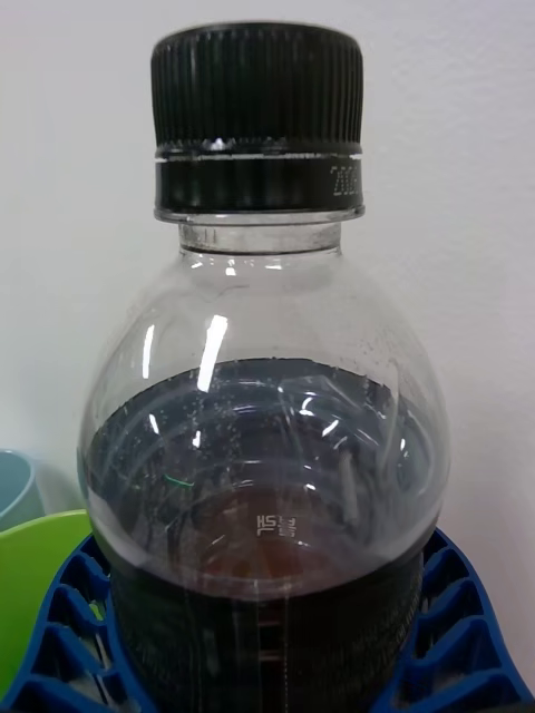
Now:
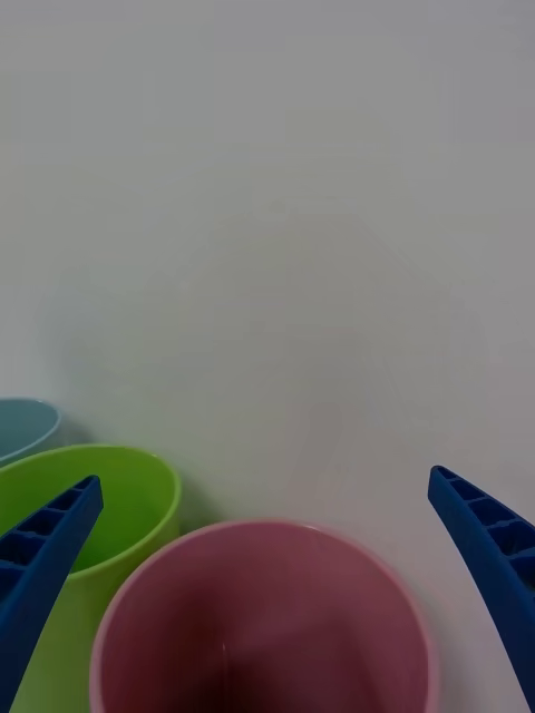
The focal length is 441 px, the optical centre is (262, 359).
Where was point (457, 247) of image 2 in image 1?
out of view
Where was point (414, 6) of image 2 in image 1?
out of view
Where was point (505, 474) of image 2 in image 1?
out of view
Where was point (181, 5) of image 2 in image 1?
out of view
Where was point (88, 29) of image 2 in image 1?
out of view
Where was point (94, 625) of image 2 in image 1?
out of view
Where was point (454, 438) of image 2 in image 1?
out of view
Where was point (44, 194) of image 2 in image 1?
out of view
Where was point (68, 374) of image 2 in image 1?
[41, 421]
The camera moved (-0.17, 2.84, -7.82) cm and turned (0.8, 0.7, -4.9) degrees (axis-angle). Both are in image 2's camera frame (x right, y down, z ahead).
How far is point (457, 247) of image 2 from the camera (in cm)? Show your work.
Same point in image 1: out of view, so can't triangulate
Depth by eye ≈ 22.6 cm
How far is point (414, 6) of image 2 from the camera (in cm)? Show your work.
Same point in image 1: out of view, so can't triangulate
Depth by eye ≈ 21.0 cm
